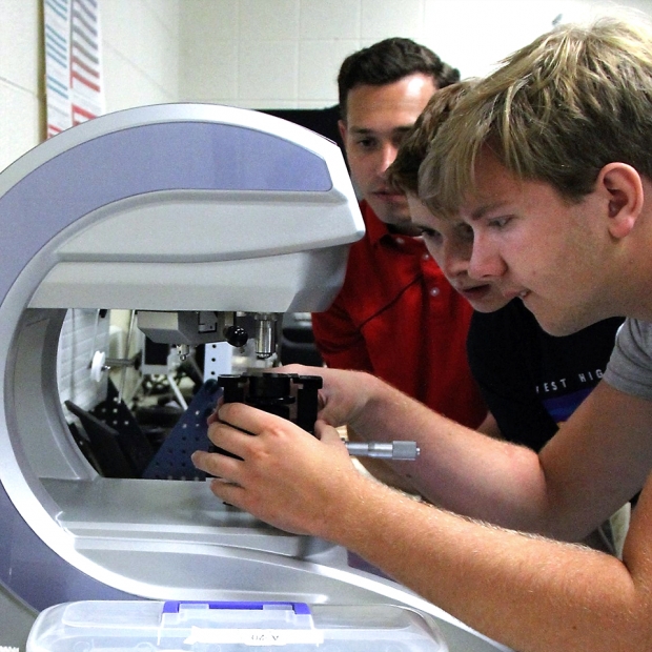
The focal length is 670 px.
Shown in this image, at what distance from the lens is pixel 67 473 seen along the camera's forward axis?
2.26 ft

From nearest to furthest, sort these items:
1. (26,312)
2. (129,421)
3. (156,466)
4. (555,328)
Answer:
(26,312) < (555,328) < (156,466) < (129,421)

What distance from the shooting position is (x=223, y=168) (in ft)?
1.68

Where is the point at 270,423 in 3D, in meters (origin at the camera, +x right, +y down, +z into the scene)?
(-0.05, 0.08, 0.56)

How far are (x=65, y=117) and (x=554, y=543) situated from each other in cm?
106

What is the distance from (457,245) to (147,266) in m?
0.48

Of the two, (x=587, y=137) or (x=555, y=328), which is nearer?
(x=587, y=137)

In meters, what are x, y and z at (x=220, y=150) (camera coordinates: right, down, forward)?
(-0.08, -0.13, 0.51)

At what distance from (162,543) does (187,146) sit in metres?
0.32

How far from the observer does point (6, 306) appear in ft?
1.76

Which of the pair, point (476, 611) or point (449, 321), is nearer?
point (476, 611)

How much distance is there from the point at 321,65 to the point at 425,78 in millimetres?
1250

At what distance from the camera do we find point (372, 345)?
1.28 meters

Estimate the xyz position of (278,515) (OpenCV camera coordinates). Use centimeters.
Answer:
(-4, 15, 54)

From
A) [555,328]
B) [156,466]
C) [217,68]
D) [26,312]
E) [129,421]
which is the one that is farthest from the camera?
[217,68]

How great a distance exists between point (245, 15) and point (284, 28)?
147 millimetres

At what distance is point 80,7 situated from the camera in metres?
1.28

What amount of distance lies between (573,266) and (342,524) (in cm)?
32

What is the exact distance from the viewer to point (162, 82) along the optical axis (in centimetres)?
216

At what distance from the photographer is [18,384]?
675 mm

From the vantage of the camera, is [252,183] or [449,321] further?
[449,321]

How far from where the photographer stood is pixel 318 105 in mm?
2416

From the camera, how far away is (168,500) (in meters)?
0.64
